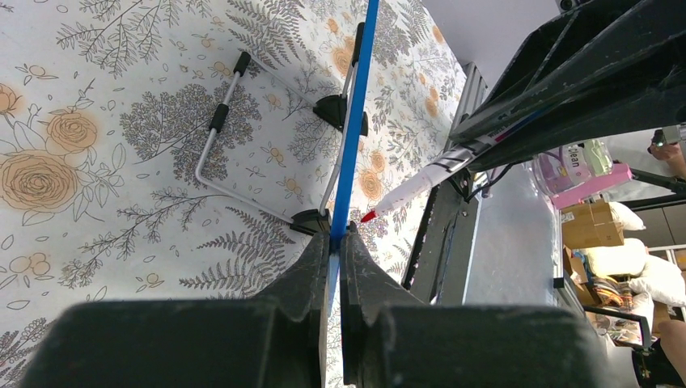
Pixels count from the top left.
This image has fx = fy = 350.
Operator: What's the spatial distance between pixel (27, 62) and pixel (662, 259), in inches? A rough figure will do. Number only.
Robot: 187
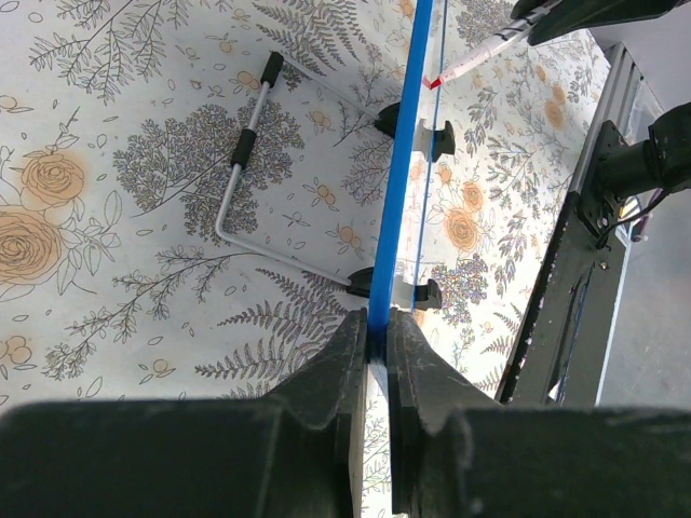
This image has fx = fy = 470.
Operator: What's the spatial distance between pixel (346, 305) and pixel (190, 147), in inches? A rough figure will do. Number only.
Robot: 6
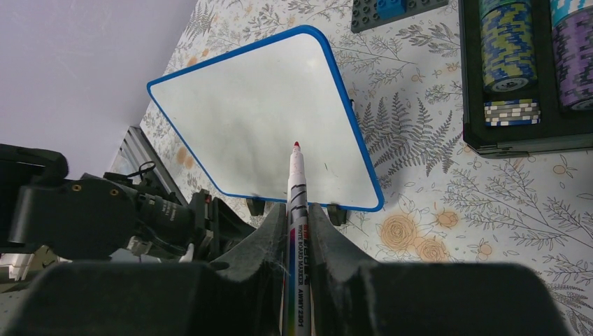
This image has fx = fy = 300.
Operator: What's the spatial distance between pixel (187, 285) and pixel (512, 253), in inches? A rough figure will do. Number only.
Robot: 13
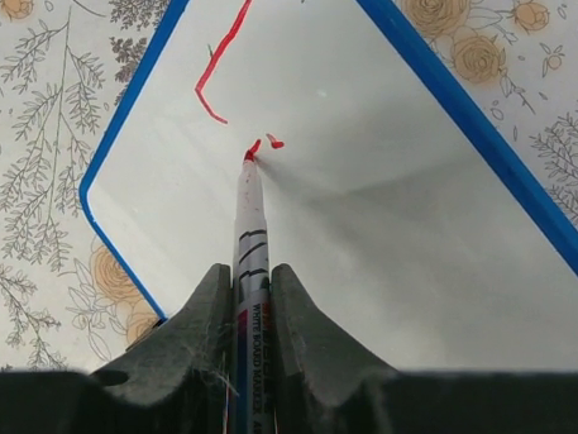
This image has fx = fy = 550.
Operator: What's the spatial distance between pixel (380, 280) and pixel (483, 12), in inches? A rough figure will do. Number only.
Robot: 8
